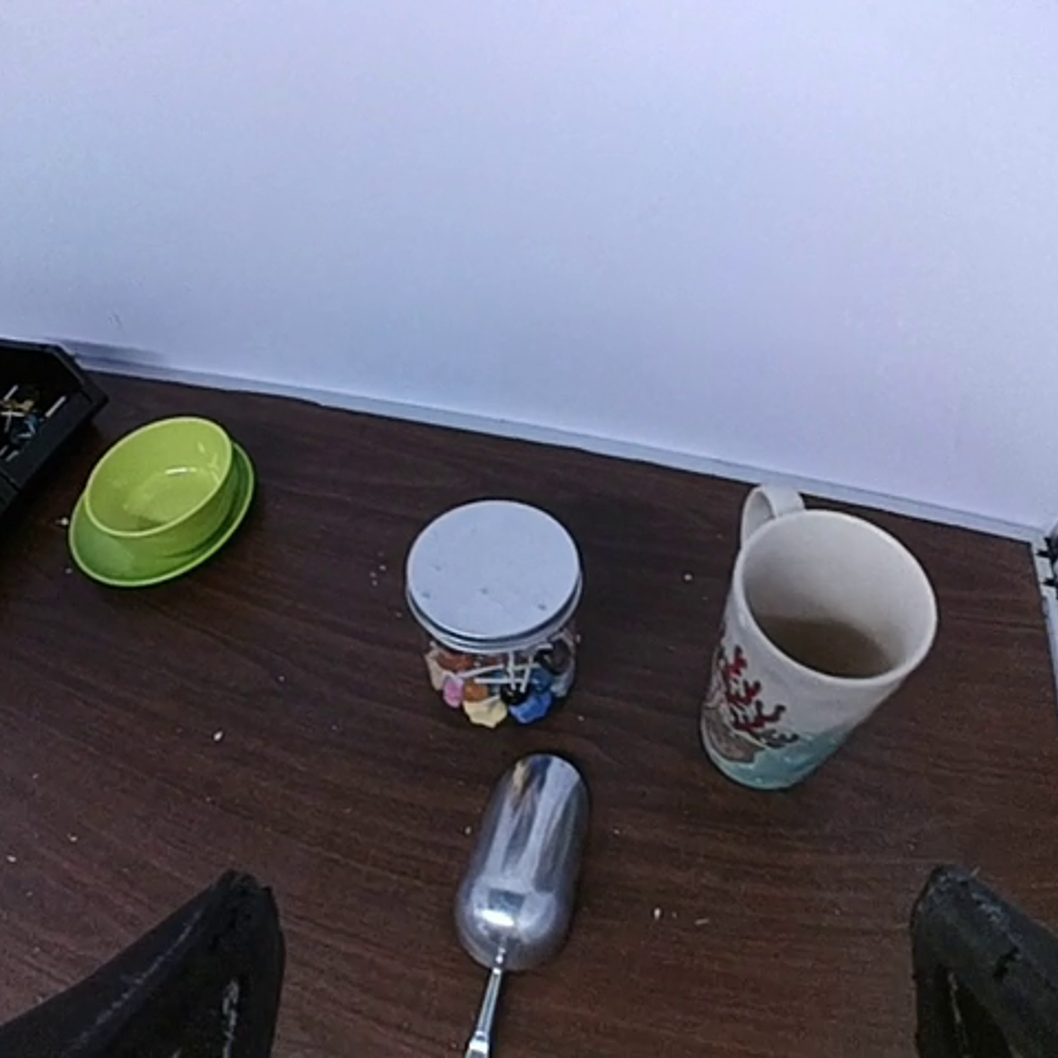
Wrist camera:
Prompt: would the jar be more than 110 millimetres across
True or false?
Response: false

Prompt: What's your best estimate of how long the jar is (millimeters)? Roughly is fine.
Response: 123 millimetres

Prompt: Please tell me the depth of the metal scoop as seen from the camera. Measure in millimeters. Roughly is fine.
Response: 318 millimetres

